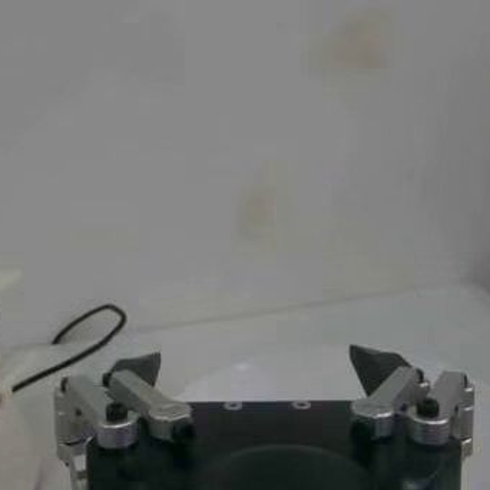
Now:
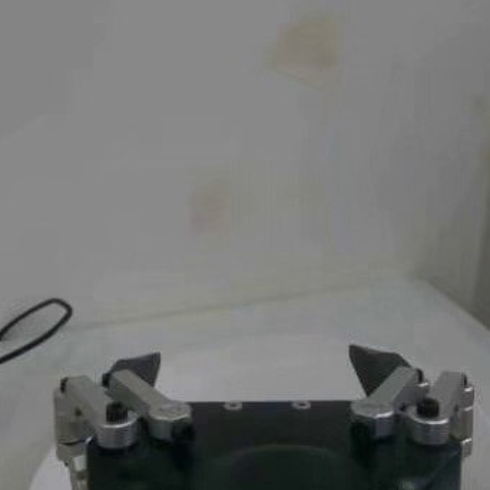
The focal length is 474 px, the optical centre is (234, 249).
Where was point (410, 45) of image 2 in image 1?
[463, 43]
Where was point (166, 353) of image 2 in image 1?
[217, 359]
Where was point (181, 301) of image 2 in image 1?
[230, 306]
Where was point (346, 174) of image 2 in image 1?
[395, 177]
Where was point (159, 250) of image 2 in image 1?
[208, 256]
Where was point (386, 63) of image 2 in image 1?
[437, 64]
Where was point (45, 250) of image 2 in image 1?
[99, 257]
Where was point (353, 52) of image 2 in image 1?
[402, 53]
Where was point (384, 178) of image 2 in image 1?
[436, 181]
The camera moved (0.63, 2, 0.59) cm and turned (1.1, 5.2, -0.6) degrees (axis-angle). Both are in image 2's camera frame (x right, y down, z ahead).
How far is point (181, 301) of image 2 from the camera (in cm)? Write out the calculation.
Same point in image 1: (230, 306)
Lens distortion: small
With the camera's turn undone = (230, 306) rotated by (-1.1, -5.2, 0.6) degrees = (186, 315)
Parallax in y = 315 - 301 = 14 px
Pixels from centre = 315 - 249 = 66 px
Depth = (focal length * move down - pixels from centre * move ahead) / parallax = (474 * 2 - 66 * 0.59) / 14 = (948 - 38.94) / 14 = 909.06 / 14 = 64.9 cm
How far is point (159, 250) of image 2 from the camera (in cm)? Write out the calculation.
Same point in image 1: (208, 256)
Lens distortion: small
With the camera's turn undone = (208, 256) rotated by (-1.1, -5.2, 0.6) degrees = (164, 265)
Parallax in y = 265 - 250 = 15 px
Pixels from centre = 265 - 249 = 16 px
Depth = (focal length * move down - pixels from centre * move ahead) / parallax = (474 * 2 - 16 * 0.59) / 15 = (948 - 9.44) / 15 = 938.56 / 15 = 62.6 cm
